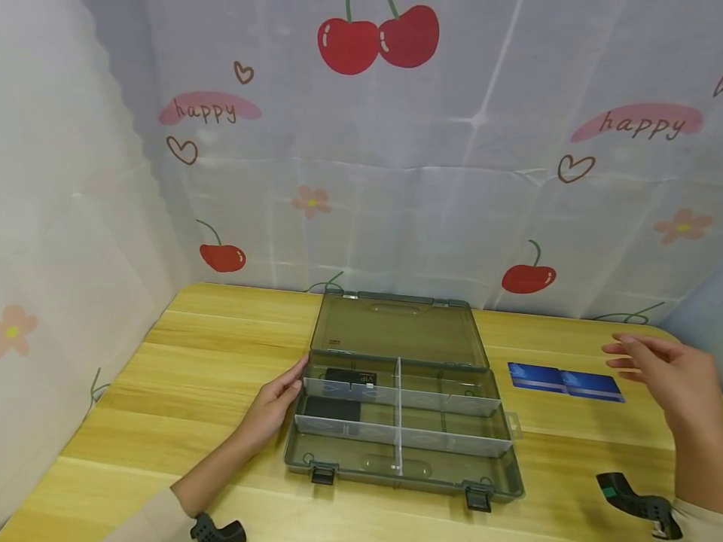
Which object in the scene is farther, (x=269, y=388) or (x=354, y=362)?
(x=354, y=362)

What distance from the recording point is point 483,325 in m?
0.767

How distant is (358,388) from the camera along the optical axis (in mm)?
562

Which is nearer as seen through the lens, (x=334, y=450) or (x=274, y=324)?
(x=334, y=450)

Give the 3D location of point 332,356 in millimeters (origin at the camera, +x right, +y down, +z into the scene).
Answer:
(-52, 166, 621)

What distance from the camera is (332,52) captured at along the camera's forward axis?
1.505 feet

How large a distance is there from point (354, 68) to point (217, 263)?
484 mm

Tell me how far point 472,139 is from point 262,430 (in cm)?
53.9

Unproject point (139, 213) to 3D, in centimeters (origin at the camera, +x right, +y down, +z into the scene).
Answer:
(-37.0, -10.6, 57.0)

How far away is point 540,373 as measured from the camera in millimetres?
644

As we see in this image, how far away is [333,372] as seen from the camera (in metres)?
0.611

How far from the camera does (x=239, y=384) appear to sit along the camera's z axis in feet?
1.903

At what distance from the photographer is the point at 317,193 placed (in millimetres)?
611

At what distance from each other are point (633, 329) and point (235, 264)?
2.613ft

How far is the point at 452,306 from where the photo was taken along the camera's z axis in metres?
0.765

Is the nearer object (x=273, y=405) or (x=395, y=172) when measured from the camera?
(x=273, y=405)

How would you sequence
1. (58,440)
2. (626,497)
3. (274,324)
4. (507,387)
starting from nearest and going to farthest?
1. (626,497)
2. (58,440)
3. (507,387)
4. (274,324)

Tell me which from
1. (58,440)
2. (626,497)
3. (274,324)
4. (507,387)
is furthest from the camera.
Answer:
(274,324)

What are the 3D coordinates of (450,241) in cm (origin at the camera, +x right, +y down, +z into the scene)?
(15.7, -5.9, 65.8)

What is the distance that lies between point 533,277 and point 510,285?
0.044m

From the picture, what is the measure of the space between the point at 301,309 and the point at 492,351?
0.377 metres

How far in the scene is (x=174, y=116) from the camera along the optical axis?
532 mm

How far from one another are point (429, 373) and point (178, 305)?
0.518 metres
